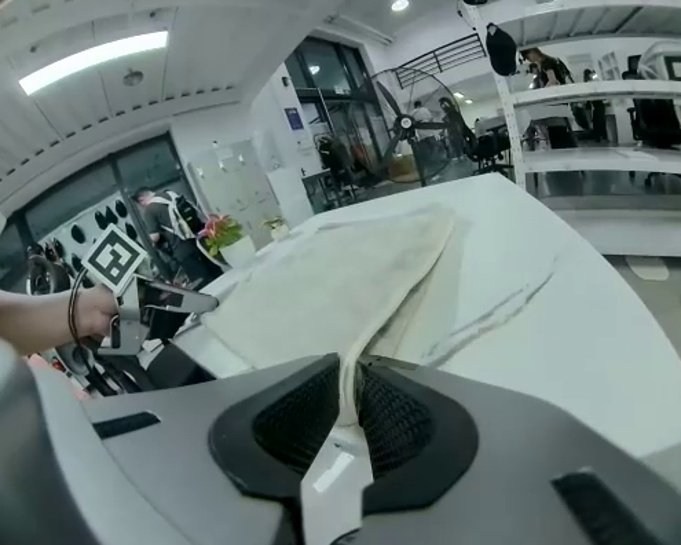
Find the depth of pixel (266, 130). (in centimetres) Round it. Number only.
295
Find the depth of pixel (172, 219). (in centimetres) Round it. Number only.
160
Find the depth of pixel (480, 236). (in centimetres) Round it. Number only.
23
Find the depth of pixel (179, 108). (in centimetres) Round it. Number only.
200
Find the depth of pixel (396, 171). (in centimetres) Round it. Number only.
130
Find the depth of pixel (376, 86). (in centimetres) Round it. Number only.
103
